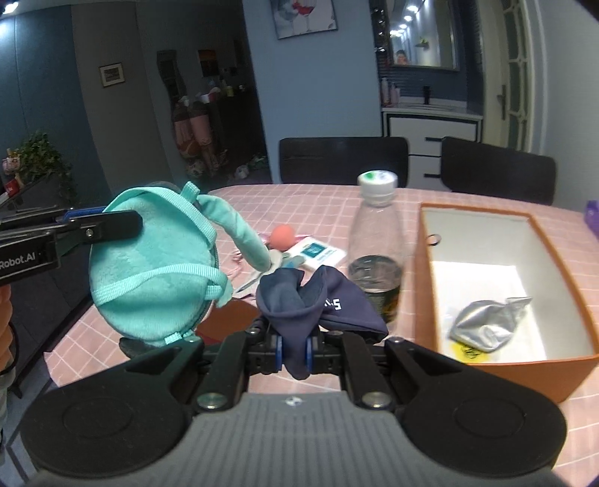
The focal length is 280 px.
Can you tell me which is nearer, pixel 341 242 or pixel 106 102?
pixel 341 242

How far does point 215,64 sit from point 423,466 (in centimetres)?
410.8

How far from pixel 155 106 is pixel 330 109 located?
1818mm

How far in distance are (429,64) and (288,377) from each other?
8.639 feet

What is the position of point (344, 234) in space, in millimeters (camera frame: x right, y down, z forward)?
(103, -43, 593)

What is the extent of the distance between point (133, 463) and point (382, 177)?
0.844 feet

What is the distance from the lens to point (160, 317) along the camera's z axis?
15.4 centimetres

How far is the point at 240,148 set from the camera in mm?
3344

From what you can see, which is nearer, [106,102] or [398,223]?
[398,223]

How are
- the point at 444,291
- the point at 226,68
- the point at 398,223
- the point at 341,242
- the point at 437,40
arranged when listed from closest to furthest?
the point at 398,223
the point at 444,291
the point at 341,242
the point at 437,40
the point at 226,68

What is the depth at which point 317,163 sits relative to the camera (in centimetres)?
85.7

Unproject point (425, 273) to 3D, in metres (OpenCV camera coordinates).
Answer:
(0.158, 0.023, 0.319)

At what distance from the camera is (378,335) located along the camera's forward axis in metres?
0.121

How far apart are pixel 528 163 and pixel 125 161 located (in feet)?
9.293

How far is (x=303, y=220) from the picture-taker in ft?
2.192

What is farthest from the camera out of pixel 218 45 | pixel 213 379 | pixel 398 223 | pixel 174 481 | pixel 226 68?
pixel 226 68

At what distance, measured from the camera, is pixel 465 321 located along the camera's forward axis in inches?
13.04

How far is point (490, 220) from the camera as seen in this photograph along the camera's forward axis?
395mm

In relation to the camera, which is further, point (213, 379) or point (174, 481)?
point (213, 379)

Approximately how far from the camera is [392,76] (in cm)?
201.8

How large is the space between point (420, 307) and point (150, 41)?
326.7 cm

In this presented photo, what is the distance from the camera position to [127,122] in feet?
6.782

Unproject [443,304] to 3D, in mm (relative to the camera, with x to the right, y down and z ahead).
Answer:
(230, 79, 394)
